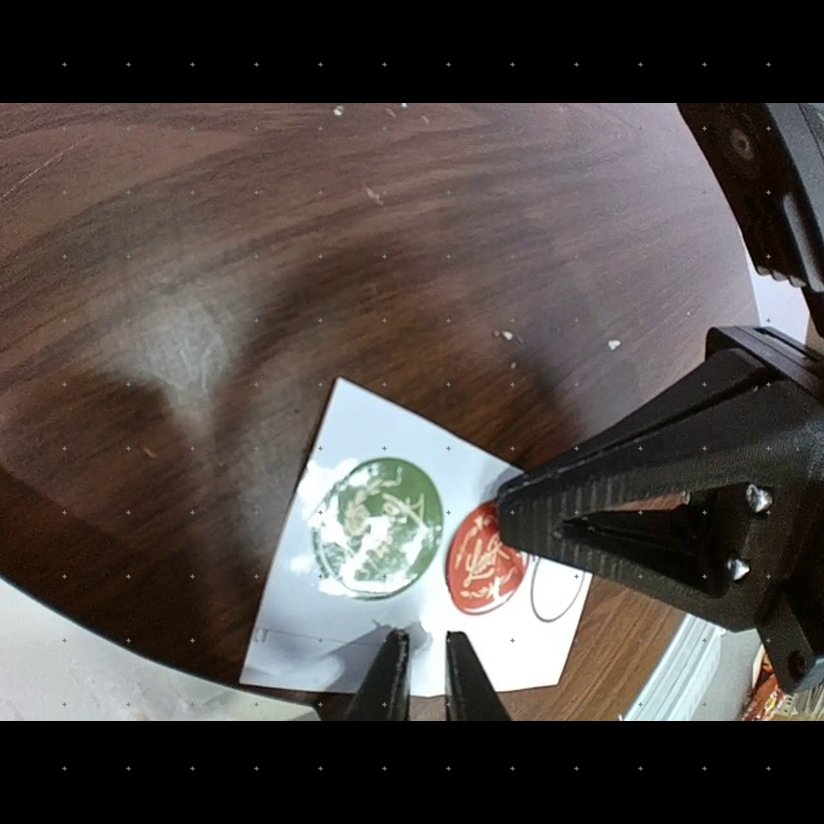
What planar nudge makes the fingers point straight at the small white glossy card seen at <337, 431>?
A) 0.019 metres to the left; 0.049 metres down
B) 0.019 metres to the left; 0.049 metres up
B
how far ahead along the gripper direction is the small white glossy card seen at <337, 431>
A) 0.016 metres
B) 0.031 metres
A
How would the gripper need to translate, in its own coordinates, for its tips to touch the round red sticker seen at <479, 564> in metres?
0.014 metres to the right; 0.007 metres up; 0.023 metres forward.
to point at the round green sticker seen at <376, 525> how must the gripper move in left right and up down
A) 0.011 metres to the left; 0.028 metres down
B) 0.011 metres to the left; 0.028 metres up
B
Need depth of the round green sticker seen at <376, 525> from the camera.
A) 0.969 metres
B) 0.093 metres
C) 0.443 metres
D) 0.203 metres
B
